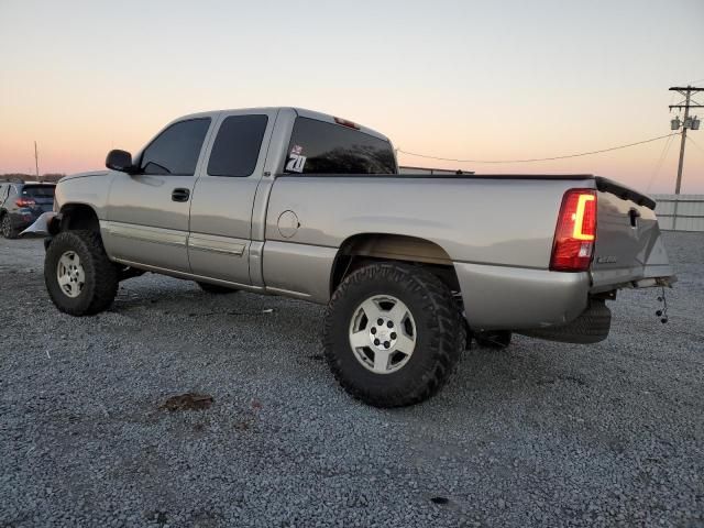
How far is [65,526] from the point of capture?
2.03m

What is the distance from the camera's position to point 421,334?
3.09 metres

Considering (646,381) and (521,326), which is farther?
(646,381)

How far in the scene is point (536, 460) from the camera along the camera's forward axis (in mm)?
2707

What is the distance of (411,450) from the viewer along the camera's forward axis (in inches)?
109

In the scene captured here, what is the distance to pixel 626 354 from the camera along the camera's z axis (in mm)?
4656

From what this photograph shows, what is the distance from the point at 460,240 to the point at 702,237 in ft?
78.2

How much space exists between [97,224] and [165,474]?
13.1ft

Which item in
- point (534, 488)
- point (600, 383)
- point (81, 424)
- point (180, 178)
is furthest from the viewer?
point (180, 178)

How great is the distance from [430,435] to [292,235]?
1.69 meters

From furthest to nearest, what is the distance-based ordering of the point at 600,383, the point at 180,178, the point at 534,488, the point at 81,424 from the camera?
the point at 180,178 > the point at 600,383 > the point at 81,424 > the point at 534,488

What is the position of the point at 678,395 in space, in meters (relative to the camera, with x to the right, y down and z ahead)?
(2.33, 0.94, 3.69)

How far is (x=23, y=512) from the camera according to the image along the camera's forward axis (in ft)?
6.91

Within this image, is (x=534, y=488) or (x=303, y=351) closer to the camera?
(x=534, y=488)

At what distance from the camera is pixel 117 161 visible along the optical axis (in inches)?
189

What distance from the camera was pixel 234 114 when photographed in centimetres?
446

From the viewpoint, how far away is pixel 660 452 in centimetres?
281

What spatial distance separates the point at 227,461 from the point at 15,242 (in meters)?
13.7

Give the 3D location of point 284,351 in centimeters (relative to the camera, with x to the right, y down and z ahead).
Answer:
(-58, 75, 442)

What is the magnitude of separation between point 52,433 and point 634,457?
3116 millimetres

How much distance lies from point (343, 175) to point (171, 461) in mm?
2139

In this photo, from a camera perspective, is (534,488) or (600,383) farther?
(600,383)

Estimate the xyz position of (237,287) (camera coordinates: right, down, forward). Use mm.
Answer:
(-958, 197, 4312)
